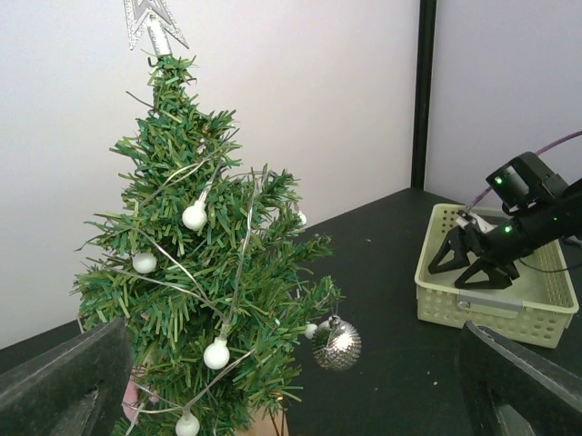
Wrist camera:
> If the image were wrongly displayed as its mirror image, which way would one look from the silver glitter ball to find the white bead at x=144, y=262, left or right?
Right
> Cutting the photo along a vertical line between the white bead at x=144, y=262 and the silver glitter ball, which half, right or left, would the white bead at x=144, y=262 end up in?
Left
